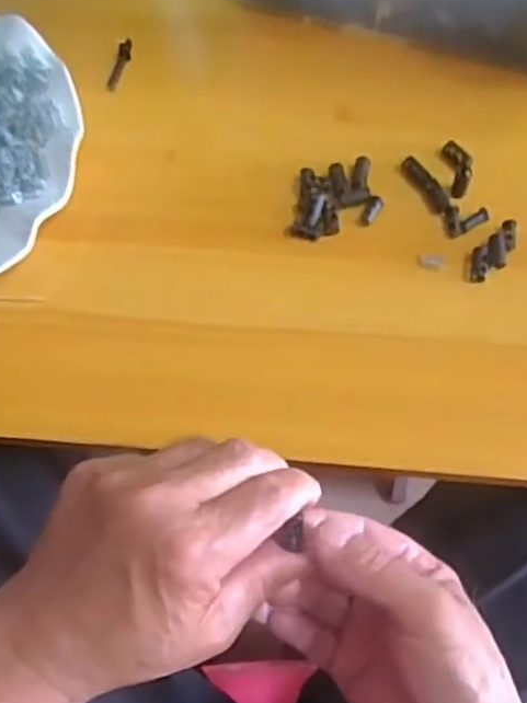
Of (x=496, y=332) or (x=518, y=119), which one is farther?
(x=518, y=119)

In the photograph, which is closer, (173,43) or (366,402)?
(366,402)

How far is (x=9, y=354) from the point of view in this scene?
0.470 metres

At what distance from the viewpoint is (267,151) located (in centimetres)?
50.8

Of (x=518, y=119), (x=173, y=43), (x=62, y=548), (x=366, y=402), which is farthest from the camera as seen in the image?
(x=173, y=43)

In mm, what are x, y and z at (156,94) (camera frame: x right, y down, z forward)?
(-64, -148, 528)

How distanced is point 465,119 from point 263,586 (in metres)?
0.307

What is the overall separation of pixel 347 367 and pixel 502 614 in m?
0.168

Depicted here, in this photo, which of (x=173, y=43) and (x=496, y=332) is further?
(x=173, y=43)

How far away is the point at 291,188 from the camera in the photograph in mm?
495

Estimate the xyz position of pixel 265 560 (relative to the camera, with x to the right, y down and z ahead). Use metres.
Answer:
(0.001, 0.089, 0.331)

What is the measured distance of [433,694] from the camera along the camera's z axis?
303 millimetres

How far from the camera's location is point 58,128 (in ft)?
1.642

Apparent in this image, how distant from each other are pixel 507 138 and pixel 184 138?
0.615ft

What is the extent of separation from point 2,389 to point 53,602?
0.189m

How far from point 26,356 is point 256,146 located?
0.600ft

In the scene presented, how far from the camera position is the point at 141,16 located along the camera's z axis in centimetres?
55.4

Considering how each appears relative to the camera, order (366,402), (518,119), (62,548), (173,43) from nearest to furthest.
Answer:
(62,548), (366,402), (518,119), (173,43)

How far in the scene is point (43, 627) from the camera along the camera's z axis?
300 millimetres

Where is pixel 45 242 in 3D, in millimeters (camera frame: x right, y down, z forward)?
(-124, -58, 485)

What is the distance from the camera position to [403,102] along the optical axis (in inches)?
20.09

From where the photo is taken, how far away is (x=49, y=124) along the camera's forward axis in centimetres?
50.2

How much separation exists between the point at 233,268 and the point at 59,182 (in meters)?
0.110
